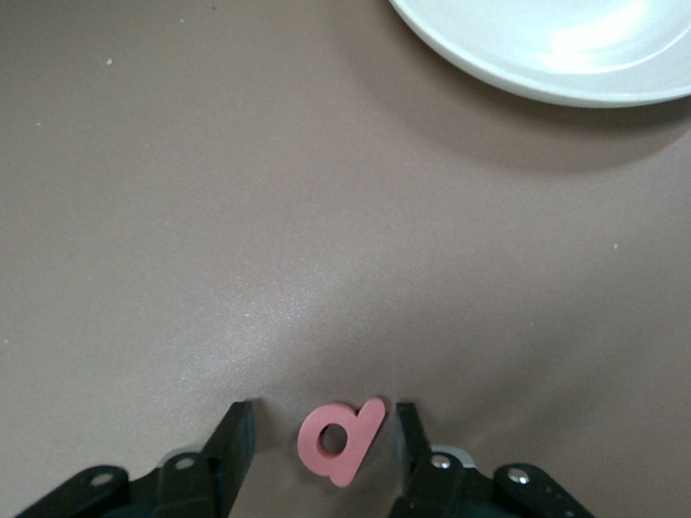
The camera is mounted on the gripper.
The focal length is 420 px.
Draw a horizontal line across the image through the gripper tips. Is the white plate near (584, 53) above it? Yes.
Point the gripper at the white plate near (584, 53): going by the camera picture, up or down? Up.
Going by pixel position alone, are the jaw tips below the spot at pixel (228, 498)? No.
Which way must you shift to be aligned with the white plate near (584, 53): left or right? Right.
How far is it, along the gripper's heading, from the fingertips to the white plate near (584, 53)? 38 mm.
